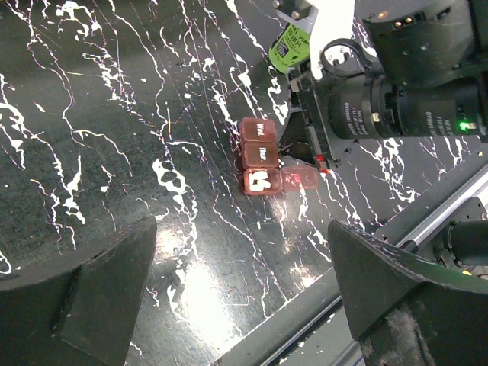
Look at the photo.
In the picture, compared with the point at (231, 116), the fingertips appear lower.
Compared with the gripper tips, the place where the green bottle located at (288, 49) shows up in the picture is higher.
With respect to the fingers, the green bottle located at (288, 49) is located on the right.
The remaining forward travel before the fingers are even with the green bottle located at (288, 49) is 27.4 centimetres.
